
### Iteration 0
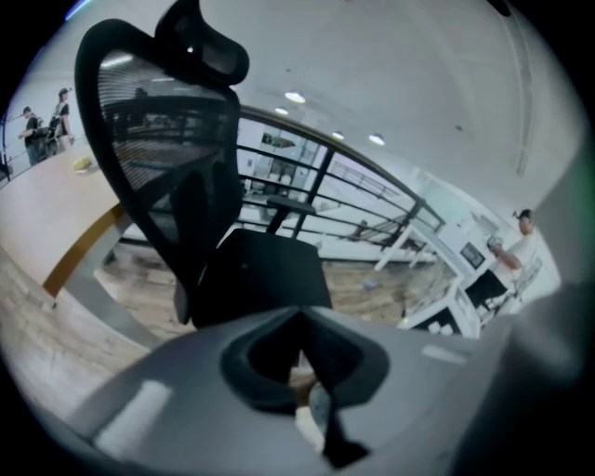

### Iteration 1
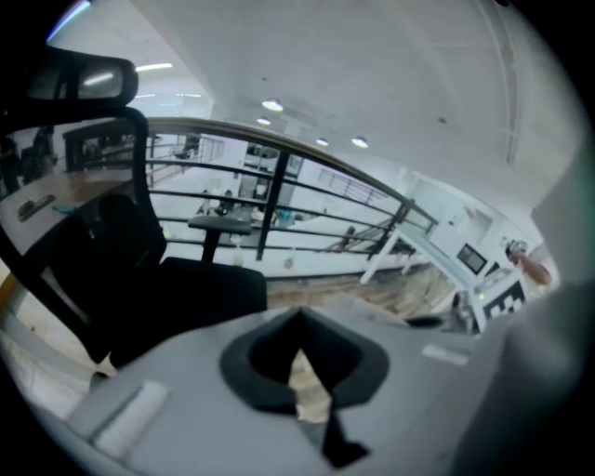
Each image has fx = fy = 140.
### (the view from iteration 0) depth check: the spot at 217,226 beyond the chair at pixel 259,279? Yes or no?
no

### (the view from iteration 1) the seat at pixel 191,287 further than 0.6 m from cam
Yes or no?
no

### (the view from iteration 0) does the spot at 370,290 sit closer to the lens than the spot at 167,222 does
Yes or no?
no

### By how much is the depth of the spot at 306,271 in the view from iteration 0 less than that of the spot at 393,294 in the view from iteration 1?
0.907 m

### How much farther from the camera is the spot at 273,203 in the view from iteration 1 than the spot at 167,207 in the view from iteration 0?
0.696 m

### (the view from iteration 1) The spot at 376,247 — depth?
around 1.617 m

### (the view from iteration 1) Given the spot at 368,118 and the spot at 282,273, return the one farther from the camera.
the spot at 368,118

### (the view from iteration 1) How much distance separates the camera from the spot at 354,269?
around 1.523 m

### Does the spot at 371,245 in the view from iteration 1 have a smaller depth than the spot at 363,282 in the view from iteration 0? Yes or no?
no

